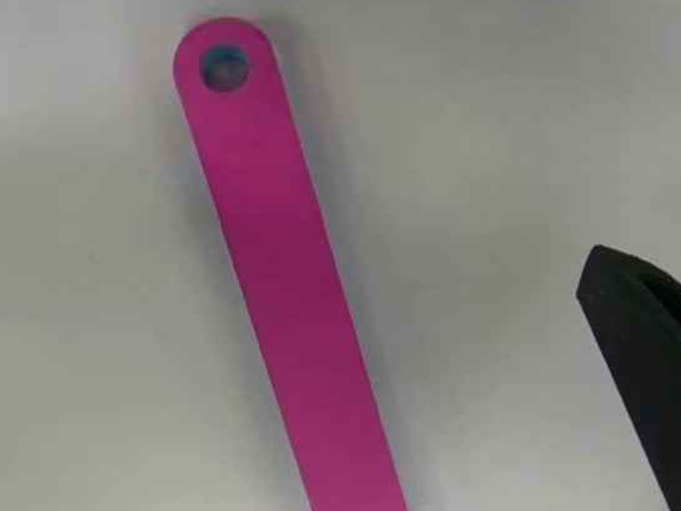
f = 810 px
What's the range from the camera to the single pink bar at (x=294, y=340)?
Looks like 6.6 inches.
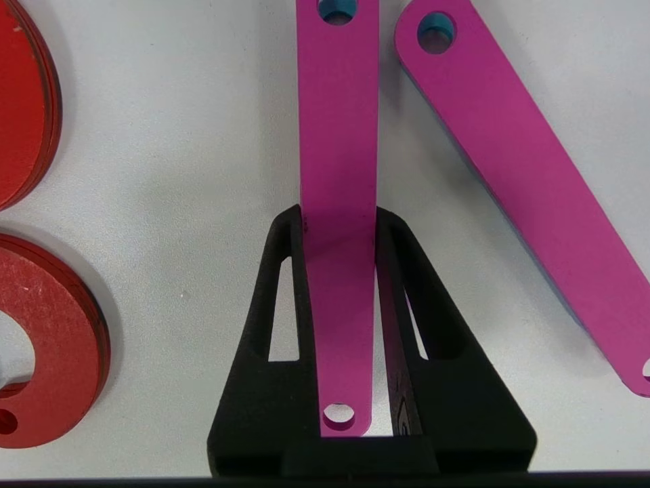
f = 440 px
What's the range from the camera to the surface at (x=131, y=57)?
Looks like 4.5 inches.
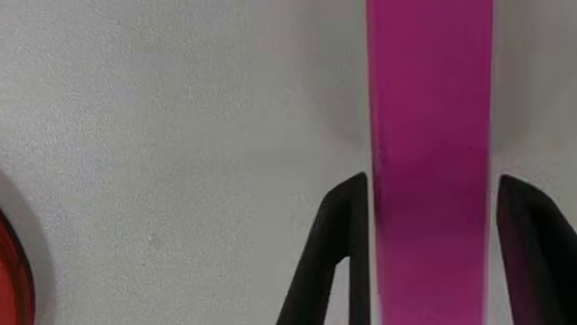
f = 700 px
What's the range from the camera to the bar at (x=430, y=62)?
Looks like 4.1 inches.
